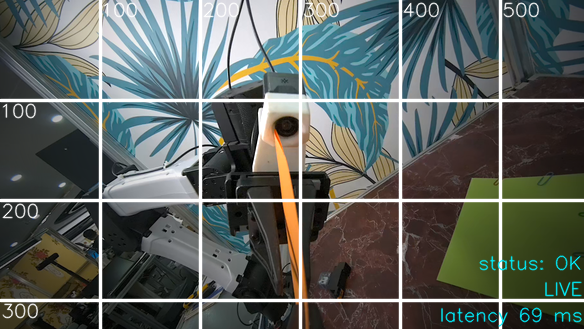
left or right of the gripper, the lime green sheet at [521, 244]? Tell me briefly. Right, no doubt.
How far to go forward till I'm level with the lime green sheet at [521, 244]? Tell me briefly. The lime green sheet at [521, 244] is 18.2 cm ahead.
